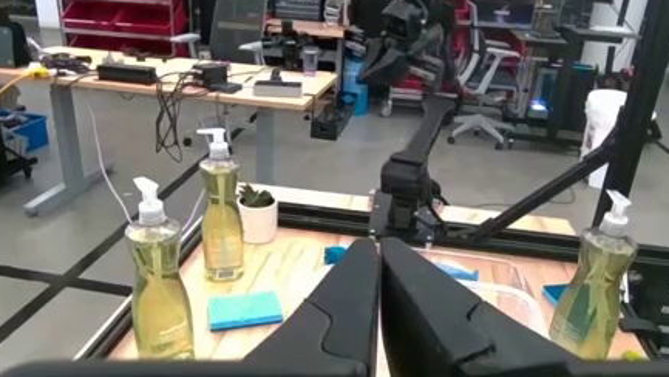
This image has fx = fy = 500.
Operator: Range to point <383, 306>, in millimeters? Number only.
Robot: 96
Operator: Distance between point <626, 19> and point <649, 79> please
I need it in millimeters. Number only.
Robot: 3575
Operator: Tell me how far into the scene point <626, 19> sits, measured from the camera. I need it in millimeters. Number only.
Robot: 3716
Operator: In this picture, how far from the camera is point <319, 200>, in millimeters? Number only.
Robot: 1095
